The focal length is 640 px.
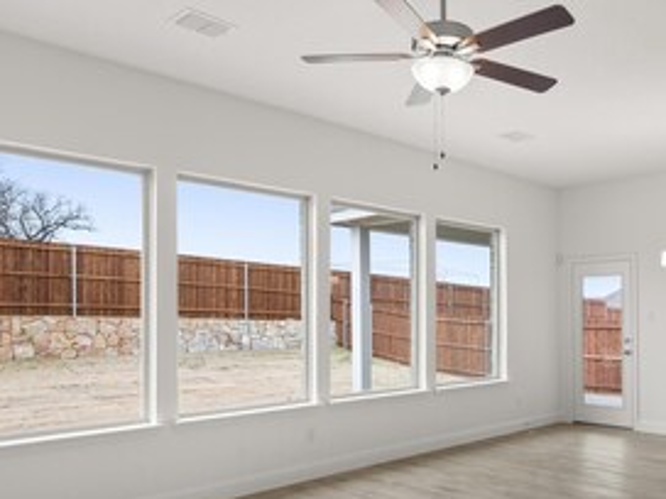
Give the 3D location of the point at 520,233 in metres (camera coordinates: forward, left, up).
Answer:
(7.54, -2.32, 0.18)

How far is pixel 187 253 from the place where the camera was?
200 inches

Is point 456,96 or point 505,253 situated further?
point 505,253

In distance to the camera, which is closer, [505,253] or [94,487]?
[94,487]

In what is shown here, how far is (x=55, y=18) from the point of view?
166 inches

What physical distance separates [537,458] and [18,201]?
184 inches

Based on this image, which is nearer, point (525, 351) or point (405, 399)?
point (405, 399)

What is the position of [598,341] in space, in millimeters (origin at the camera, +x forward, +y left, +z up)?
(7529, -3383, -1159)

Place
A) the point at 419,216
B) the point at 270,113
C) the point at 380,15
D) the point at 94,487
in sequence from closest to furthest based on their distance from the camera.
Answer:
the point at 380,15 → the point at 94,487 → the point at 270,113 → the point at 419,216

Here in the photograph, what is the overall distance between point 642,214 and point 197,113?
5.07 m

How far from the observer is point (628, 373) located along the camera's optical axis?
7096 mm

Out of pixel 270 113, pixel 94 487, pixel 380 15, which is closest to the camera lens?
pixel 380 15

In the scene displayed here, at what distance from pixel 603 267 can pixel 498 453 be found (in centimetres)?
292

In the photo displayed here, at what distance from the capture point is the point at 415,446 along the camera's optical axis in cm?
612

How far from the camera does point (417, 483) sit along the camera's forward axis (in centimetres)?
505

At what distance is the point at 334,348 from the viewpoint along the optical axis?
226 inches

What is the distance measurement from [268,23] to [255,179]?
1601 mm

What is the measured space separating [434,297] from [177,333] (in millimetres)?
2725

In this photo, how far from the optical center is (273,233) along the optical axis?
5612mm

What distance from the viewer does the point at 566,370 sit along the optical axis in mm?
7779

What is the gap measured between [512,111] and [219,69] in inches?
89.5

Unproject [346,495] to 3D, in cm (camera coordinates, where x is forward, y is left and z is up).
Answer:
(482, -13, -191)

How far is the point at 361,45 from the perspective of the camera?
13.7 ft
